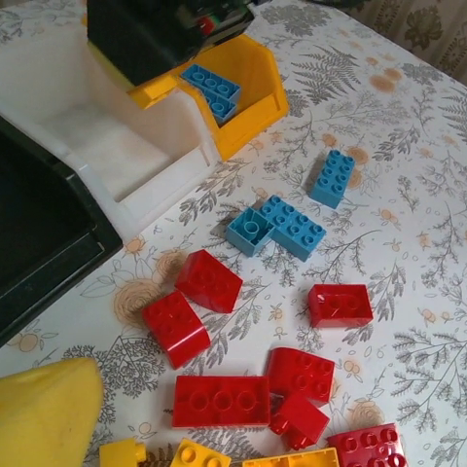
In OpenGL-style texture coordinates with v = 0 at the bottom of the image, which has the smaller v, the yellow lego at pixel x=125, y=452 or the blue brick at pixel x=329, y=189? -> the yellow lego
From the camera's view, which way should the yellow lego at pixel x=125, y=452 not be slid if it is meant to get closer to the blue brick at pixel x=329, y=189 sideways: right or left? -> left
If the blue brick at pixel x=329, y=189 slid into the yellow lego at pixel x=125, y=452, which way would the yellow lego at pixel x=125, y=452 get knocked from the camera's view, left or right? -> left
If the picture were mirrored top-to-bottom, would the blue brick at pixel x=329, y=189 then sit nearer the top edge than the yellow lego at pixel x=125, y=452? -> no
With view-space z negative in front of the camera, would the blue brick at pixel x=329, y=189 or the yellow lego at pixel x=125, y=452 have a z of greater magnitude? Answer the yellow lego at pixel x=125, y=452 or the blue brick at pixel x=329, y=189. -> the blue brick
